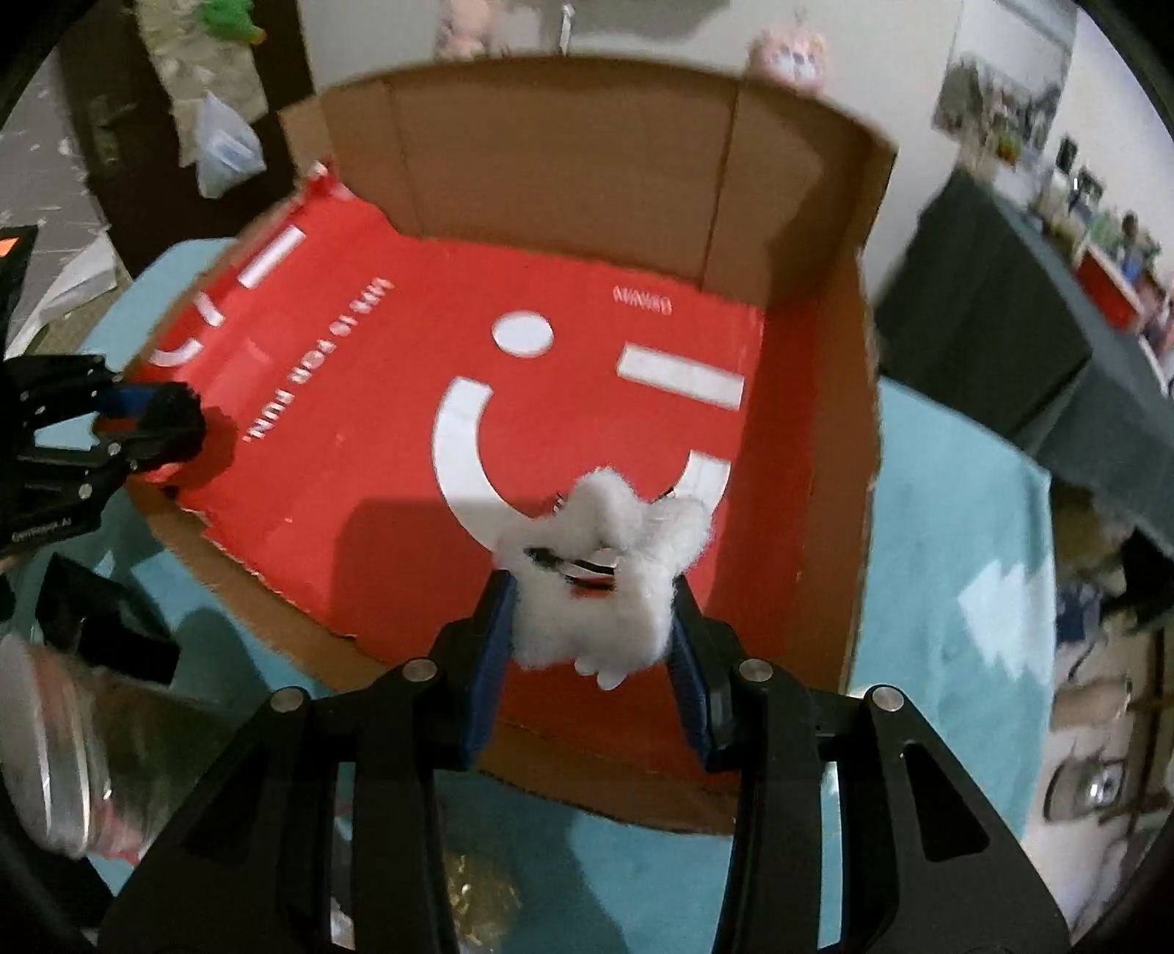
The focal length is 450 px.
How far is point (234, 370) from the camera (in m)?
0.214
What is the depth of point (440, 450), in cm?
19.6
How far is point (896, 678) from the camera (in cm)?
14.6
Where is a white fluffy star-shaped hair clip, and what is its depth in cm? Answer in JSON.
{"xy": [617, 630], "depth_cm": 9.7}
